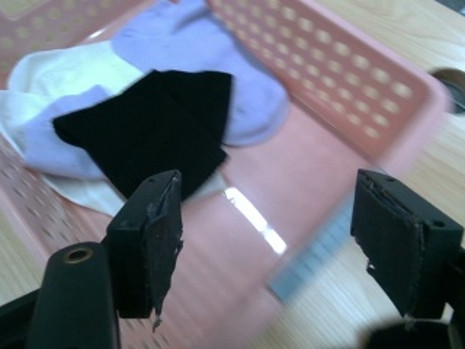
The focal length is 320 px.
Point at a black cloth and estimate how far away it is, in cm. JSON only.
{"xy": [147, 134], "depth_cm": 22.9}
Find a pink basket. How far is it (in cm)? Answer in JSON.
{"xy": [368, 109], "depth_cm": 21.5}
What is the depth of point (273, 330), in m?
0.201
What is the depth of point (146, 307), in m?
0.072
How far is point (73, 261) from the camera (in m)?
0.065
